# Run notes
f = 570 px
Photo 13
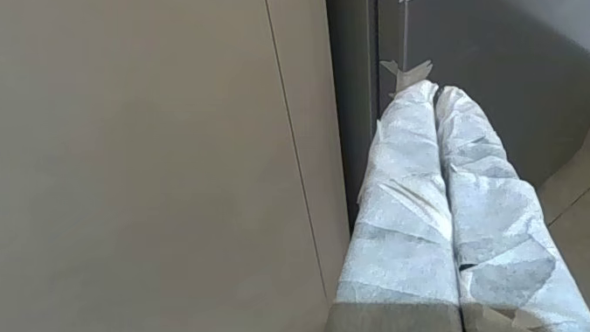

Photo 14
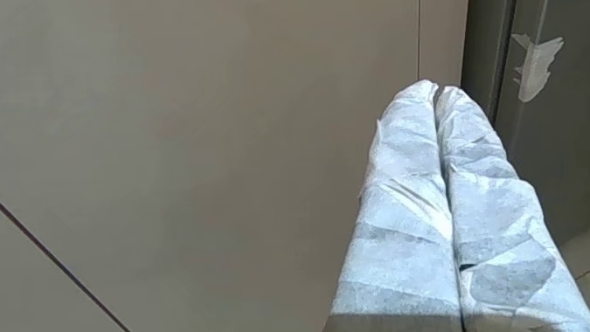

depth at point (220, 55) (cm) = 55.8
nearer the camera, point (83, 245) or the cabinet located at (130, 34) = cabinet located at (130, 34)
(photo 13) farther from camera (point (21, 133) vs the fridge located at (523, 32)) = fridge located at (523, 32)
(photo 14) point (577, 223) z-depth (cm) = 108.7
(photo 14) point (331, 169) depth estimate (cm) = 76.3
